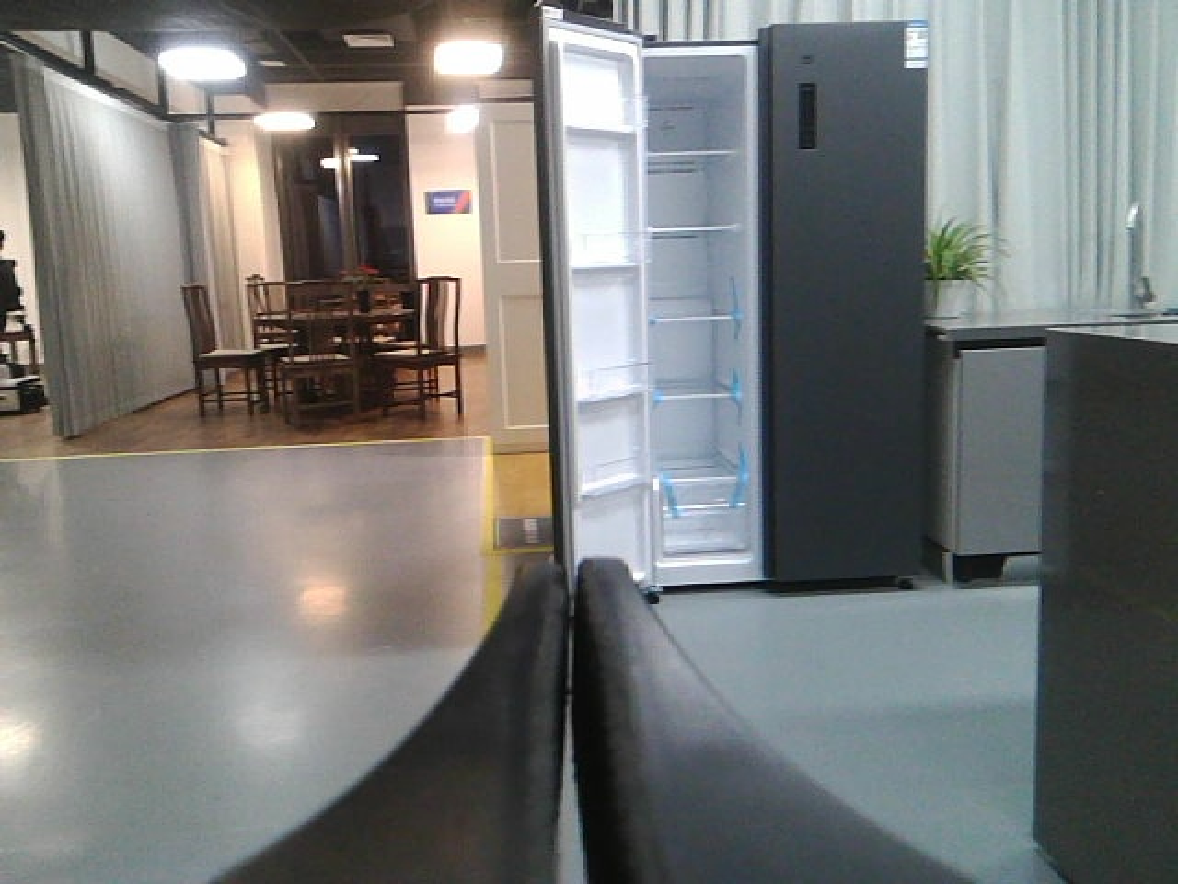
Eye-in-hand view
Please estimate the real-world length of the fridge, taking its longest visible dimension. I need it in metres. Roughly is fine. 1.6
distance camera the fridge
I need it in metres. Roughly is fine. 3.0
